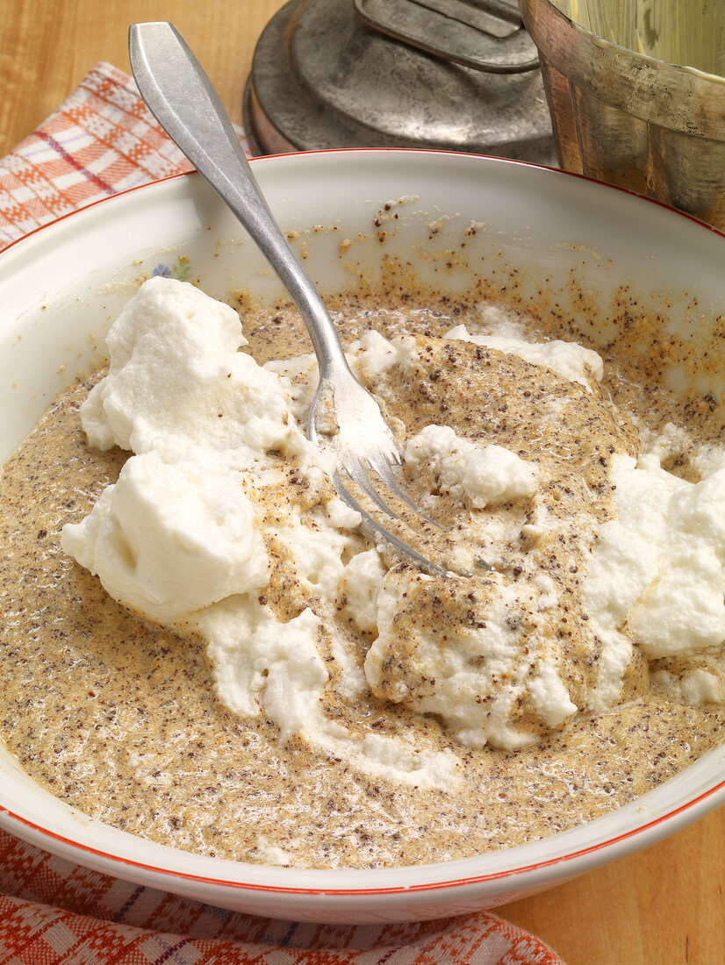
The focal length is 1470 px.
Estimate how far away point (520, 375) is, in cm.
37.4
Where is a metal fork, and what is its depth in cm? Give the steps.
Location: (248, 203)
Edge pixels: (147, 25), (434, 573)
Apparent size = √((434 - 147)² + (573 - 25)²) = 619 px
True size ≈ 16.5 cm
Depth = focal length × true size / apparent size = 1470 × 16.5 / 619 = 39.2 cm
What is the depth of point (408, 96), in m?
0.46
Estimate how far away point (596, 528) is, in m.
0.34
